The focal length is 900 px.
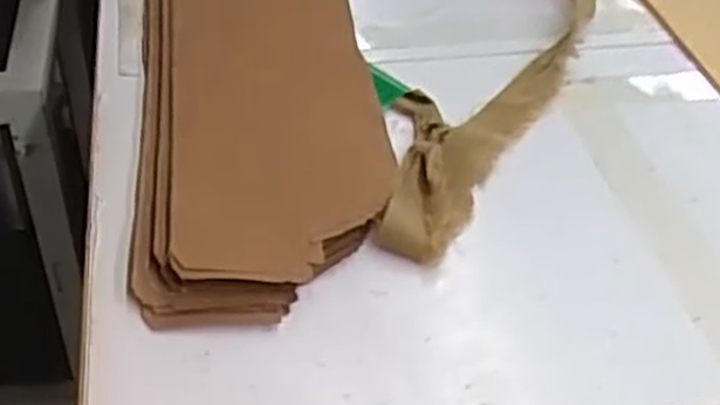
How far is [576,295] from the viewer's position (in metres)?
0.512

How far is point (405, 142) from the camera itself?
2.046 ft

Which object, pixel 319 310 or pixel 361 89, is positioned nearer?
pixel 319 310

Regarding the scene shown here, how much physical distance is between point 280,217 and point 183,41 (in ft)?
0.650

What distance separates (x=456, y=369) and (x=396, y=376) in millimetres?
32

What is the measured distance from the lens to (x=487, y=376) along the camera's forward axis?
1.549ft

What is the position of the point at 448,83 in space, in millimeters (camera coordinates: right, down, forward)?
(68, -92, 722)

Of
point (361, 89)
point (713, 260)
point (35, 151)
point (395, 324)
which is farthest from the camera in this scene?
point (35, 151)

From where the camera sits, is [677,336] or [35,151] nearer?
[677,336]

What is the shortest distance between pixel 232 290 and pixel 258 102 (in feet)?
0.592

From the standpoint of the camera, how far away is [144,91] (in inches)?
24.86

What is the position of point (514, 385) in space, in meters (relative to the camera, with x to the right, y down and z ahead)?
(0.078, 0.094, 0.467)

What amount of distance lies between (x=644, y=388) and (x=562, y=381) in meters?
0.041

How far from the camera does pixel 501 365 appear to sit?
47.6 cm

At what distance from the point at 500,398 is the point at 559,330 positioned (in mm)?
56

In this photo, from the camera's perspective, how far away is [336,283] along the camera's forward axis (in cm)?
51.5

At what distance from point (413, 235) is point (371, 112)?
0.411 ft

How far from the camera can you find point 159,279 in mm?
490

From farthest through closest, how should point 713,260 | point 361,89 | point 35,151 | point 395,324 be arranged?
point 35,151 → point 361,89 → point 713,260 → point 395,324

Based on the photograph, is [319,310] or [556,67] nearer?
[319,310]

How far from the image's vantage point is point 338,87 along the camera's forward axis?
0.647 meters

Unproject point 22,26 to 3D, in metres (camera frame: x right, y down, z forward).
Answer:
(-0.367, -0.191, 0.961)

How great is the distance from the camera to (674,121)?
652mm
